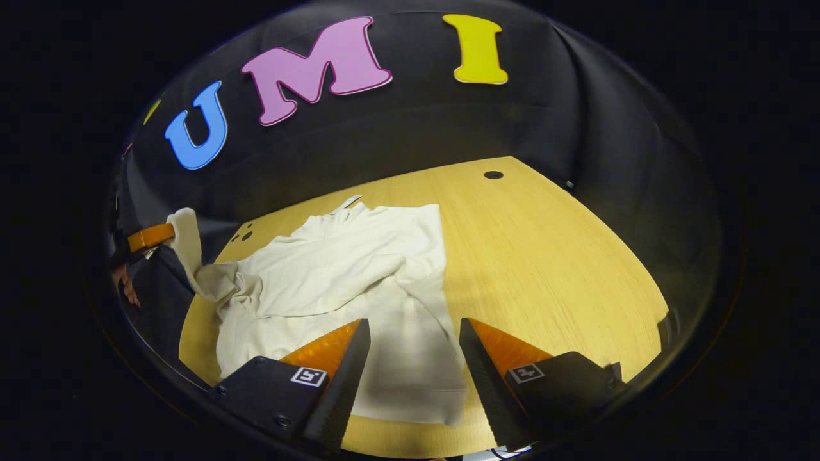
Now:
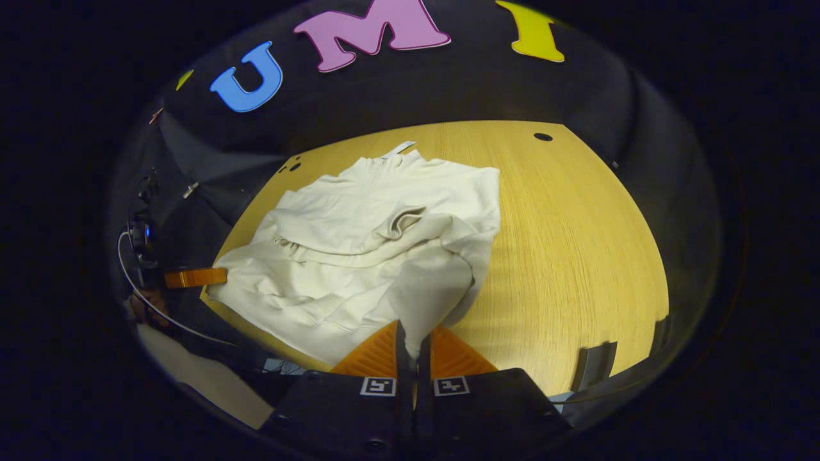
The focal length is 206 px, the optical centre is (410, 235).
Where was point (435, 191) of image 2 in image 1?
[384, 235]
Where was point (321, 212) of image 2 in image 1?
[279, 272]
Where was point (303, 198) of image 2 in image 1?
[260, 260]
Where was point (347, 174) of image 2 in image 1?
[299, 233]
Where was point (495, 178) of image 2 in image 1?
[436, 212]
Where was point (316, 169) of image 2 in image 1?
[268, 235]
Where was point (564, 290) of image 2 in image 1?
[533, 293]
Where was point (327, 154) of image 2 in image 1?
[278, 217]
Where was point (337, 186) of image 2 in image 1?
[291, 245]
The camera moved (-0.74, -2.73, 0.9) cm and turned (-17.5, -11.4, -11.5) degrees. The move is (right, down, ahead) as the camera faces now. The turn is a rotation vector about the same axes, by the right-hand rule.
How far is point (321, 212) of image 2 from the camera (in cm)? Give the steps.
Same point in image 1: (279, 272)
Lens distortion: too large to triangulate
Depth ≈ 41.5 cm
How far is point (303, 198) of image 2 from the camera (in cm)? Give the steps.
Same point in image 1: (260, 260)
Lens distortion: too large to triangulate
Depth ≈ 47.5 cm
